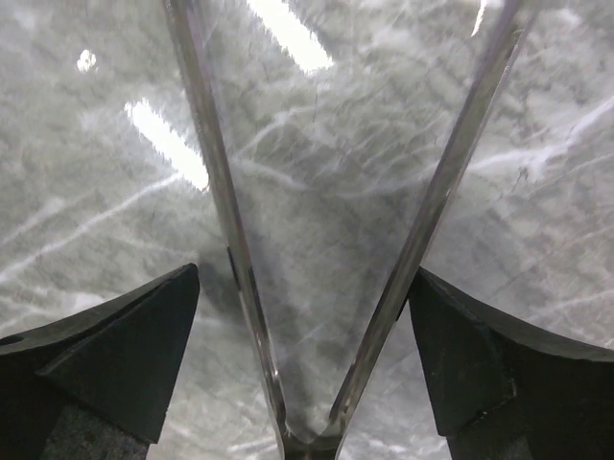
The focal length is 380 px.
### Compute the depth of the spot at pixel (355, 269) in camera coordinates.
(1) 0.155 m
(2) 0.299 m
1

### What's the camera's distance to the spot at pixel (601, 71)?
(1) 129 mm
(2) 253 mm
1

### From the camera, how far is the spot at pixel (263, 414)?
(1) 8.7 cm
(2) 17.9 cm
2

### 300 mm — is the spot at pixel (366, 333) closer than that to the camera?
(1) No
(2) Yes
2

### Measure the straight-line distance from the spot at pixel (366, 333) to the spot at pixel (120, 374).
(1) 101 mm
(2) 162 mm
1

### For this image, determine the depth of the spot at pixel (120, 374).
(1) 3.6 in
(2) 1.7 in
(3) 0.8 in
1

